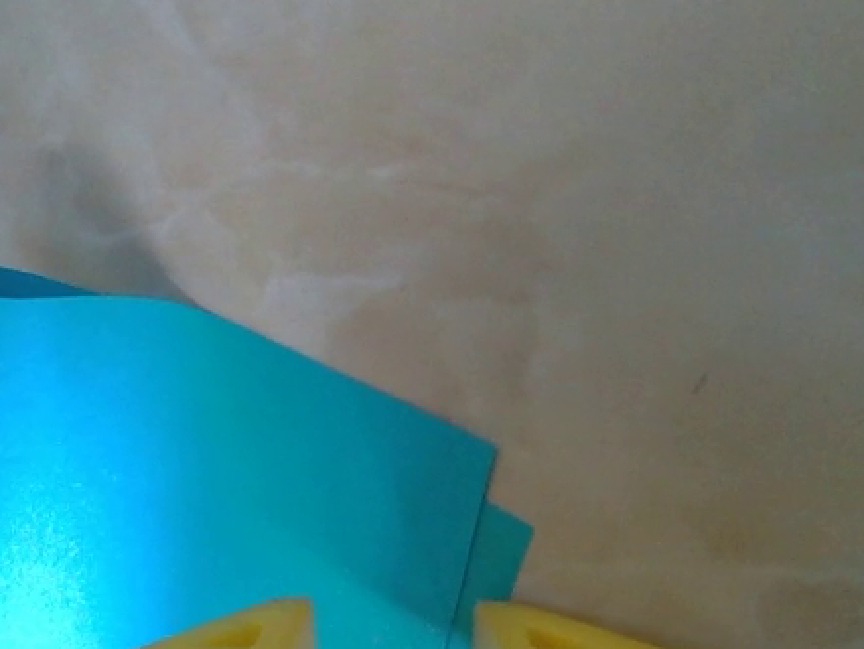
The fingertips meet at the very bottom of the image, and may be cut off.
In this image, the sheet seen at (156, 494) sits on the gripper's left.
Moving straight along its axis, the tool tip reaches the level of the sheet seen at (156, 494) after 0.9 inches.
